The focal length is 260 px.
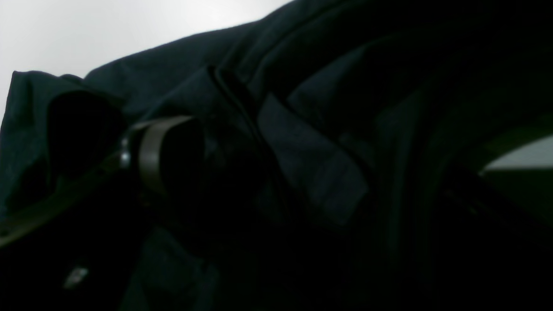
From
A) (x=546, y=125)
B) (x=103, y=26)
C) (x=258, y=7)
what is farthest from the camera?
(x=103, y=26)

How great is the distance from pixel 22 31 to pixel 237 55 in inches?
13.22

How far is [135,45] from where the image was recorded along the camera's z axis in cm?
20.2

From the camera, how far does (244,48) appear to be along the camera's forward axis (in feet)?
0.386

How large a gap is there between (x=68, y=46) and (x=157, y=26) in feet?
0.412

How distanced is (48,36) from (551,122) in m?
0.389

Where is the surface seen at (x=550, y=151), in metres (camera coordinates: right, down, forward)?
(0.086, -0.001, 0.077)

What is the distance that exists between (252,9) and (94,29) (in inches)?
6.52

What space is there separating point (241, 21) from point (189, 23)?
0.044m

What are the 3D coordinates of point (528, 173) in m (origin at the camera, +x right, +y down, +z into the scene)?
(0.081, 0.006, 0.080)

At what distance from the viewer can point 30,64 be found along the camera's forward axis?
28.6 centimetres

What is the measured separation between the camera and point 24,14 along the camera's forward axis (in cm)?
28.9

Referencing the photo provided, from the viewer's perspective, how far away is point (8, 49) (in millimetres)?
312

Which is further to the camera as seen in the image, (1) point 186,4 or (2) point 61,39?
(2) point 61,39

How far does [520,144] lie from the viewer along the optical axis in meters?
0.080

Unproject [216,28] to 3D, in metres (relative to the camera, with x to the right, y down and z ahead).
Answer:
(-0.038, -0.081, 0.164)

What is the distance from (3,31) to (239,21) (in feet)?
1.184

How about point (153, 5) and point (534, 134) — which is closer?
point (534, 134)

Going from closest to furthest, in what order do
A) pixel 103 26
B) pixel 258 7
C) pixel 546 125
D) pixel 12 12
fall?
pixel 546 125 → pixel 258 7 → pixel 103 26 → pixel 12 12

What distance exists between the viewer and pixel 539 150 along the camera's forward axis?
0.078 metres

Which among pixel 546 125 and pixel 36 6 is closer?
pixel 546 125

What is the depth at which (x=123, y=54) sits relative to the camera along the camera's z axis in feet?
0.688

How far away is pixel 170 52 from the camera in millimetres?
142
